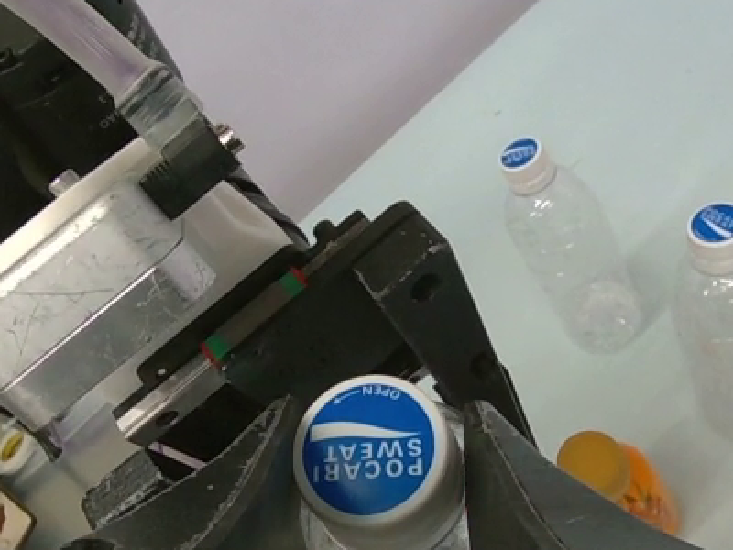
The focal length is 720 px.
checking depth order, the spot at column 325, row 360 or the spot at column 28, row 13 nearer the camera?
Answer: The spot at column 28, row 13.
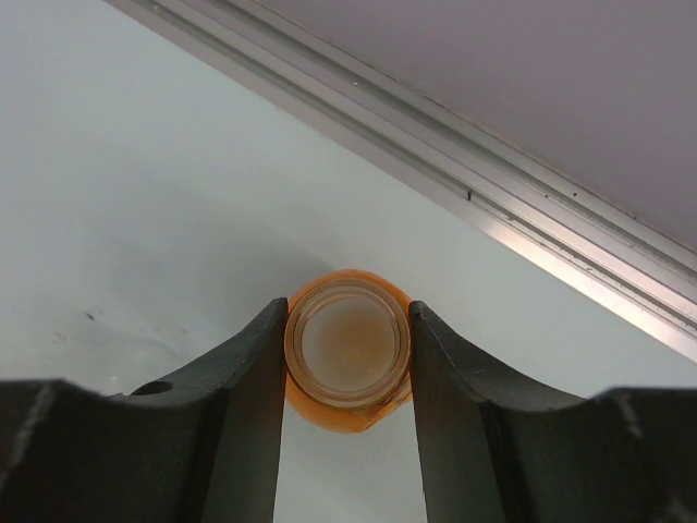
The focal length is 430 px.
checking depth order, the spot at column 577, row 354 or the spot at column 453, row 477 nearer the camera?
Answer: The spot at column 453, row 477.
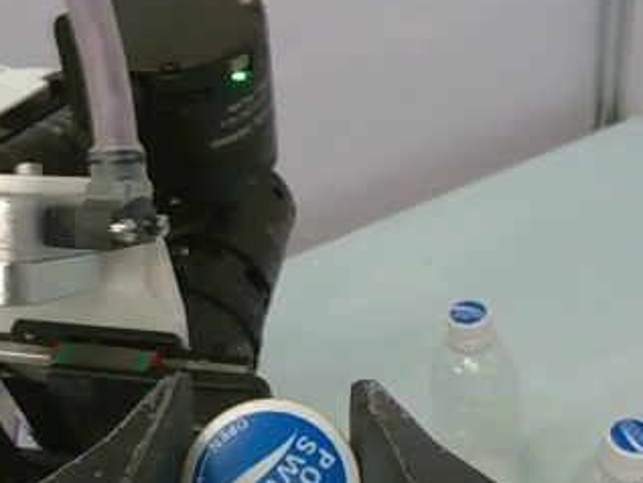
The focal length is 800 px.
checking depth order, the spot at column 163, row 329 or the spot at column 435, row 339 nearer the camera?
Answer: The spot at column 163, row 329.
